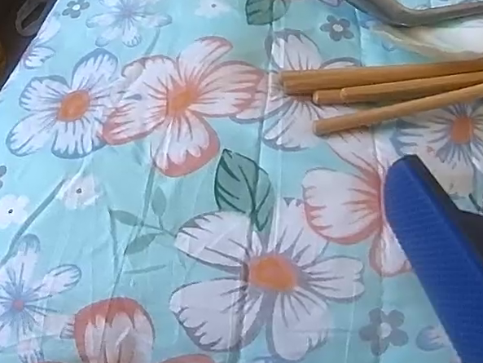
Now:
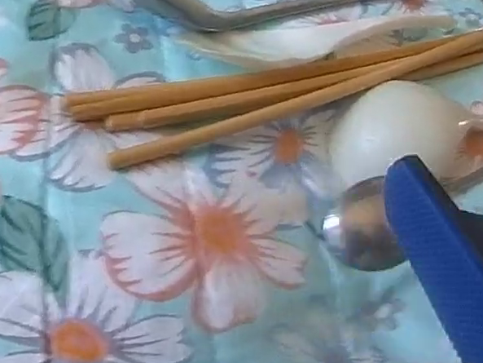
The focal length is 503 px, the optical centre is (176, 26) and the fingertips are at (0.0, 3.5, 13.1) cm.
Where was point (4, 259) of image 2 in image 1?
[219, 201]
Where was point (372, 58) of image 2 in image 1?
out of view
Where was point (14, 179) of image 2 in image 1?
[233, 137]
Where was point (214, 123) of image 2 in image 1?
[401, 103]
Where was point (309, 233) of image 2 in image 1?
[472, 204]
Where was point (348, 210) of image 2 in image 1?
out of view
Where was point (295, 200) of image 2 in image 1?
[463, 175]
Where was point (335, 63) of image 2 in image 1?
out of view
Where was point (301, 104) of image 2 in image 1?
[474, 93]
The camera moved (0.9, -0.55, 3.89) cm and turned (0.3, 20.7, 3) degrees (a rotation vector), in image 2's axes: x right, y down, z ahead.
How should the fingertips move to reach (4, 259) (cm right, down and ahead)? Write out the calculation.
Match in image 1: (219, 201)
Lens distortion: too large to triangulate
Depth by eye: about 14.5 cm
Right of the camera: about -5.6 cm
Down from the camera: about 7.6 cm
Offset = (right, down, depth) - fingertips = (-5.6, 7.6, 14.5) - (0.0, 3.5, 13.1) = (-5.6, 4.1, 1.4) cm
Would the fingertips close on that exact spot? no
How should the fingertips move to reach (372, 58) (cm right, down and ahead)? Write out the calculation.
Match in image 1: out of view, so can't triangulate
Depth by eye: about 23.0 cm
Right of the camera: about 9.5 cm
Down from the camera: about 1.5 cm
Offset = (right, down, depth) - fingertips = (9.5, 1.5, 23.0) - (0.0, 3.5, 13.1) = (9.5, -2.0, 9.9) cm
Would the fingertips close on that exact spot? no
